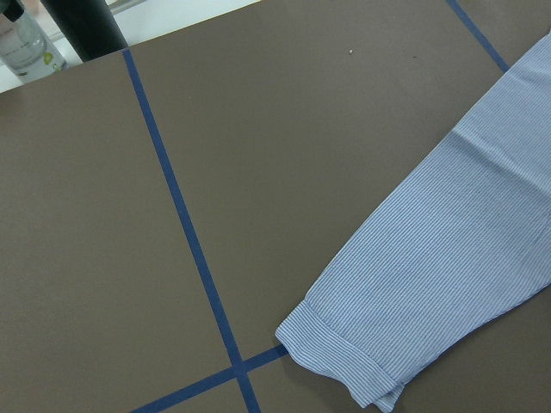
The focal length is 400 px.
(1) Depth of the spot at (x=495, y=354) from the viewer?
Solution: 0.356 m
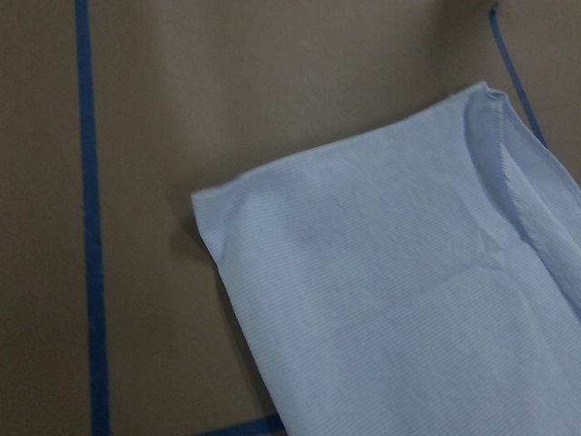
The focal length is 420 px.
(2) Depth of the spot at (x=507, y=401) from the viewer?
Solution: 0.292 m
